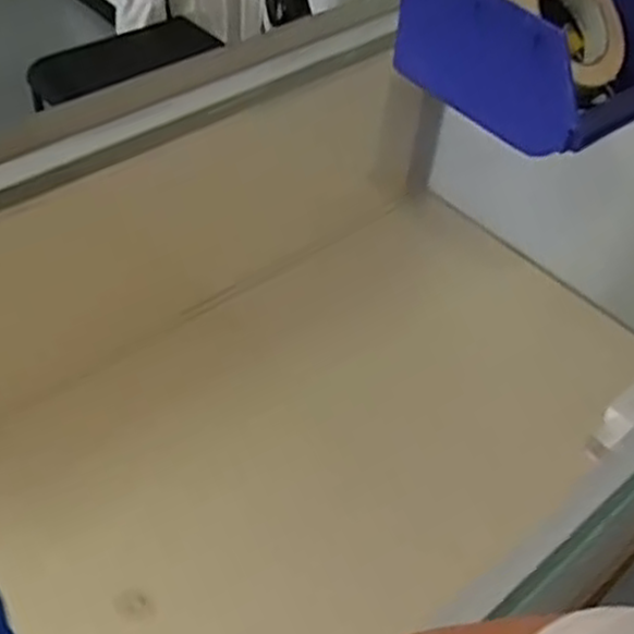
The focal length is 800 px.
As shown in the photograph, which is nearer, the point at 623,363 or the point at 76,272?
the point at 76,272

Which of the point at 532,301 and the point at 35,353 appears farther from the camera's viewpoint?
the point at 532,301

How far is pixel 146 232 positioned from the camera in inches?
34.04

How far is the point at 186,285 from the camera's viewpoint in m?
0.883

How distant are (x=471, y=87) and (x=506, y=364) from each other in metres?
0.482

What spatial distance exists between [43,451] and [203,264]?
0.263 metres

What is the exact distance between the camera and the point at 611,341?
0.980m

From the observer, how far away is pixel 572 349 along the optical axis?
1.019 meters

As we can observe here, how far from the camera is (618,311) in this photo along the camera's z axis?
981 millimetres

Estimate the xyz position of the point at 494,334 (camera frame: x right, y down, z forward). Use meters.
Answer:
(0.239, 0.025, 1.081)

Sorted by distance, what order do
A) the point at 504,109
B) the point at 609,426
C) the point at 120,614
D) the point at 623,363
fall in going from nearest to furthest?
the point at 504,109 → the point at 609,426 → the point at 120,614 → the point at 623,363

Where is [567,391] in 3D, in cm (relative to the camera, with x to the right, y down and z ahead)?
(32.8, 9.8, 104.1)

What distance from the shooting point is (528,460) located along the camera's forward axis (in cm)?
107.0

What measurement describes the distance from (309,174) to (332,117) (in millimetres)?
64

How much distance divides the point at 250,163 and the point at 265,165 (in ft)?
0.053

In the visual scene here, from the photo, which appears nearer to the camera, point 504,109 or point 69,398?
point 504,109

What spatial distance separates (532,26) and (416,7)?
12.7cm

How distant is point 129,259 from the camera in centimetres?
86.5

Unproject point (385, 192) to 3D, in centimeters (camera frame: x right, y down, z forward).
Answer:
(7.5, -13.6, 89.4)

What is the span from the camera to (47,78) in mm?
1715

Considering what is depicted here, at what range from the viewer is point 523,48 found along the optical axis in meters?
0.633

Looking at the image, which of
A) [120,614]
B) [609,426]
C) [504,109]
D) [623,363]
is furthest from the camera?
[623,363]
